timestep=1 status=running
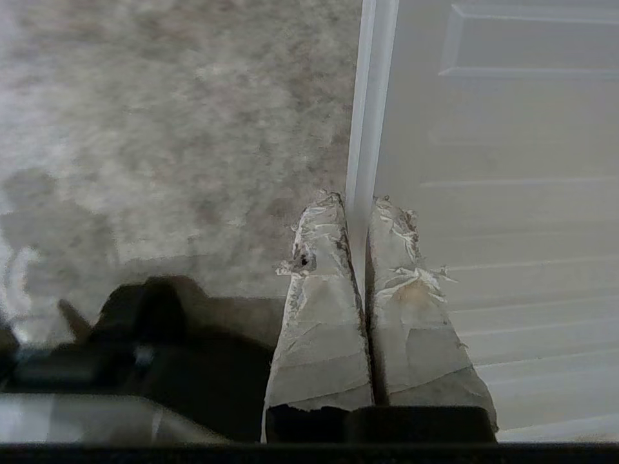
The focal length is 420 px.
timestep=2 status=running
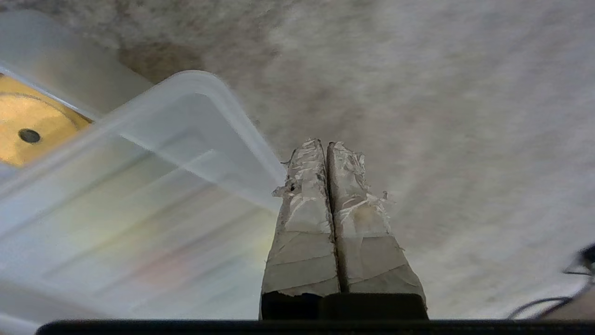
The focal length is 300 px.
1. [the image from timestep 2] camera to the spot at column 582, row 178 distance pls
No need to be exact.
18 inches
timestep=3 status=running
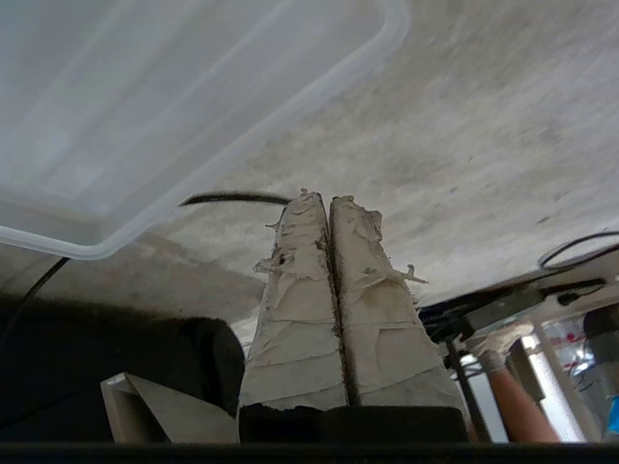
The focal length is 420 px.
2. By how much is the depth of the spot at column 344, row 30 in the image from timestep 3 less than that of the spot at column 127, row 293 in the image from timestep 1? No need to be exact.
12 inches
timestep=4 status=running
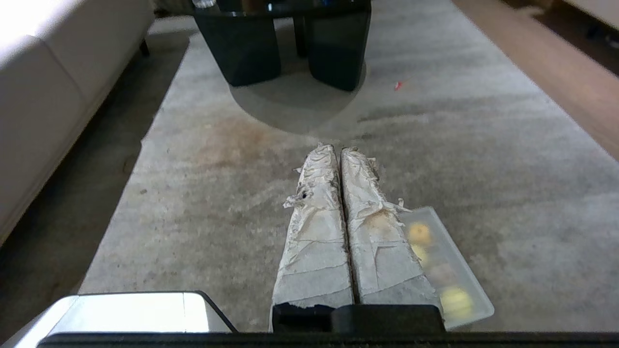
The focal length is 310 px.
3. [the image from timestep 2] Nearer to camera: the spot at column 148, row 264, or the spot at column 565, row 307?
the spot at column 148, row 264
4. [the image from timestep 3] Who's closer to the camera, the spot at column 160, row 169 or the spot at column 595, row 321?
the spot at column 160, row 169
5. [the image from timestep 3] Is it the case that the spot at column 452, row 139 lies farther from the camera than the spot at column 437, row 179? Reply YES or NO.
NO
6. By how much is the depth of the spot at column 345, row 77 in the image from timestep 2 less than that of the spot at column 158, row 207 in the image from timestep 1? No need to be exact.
13 inches
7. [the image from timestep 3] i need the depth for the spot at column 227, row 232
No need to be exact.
18 inches
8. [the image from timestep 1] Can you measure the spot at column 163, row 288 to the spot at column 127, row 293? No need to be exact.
2 inches
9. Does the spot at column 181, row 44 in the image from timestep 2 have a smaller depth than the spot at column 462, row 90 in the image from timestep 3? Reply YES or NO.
YES
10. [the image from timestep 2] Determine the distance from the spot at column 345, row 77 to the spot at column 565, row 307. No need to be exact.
43 inches
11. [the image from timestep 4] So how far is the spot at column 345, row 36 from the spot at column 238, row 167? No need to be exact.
23 inches
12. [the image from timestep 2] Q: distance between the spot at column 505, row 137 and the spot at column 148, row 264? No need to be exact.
17 inches
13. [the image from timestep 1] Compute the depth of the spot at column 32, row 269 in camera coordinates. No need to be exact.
26 inches
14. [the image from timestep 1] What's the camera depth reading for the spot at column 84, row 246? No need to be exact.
25 inches
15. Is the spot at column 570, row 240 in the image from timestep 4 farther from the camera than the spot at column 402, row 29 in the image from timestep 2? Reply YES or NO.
YES
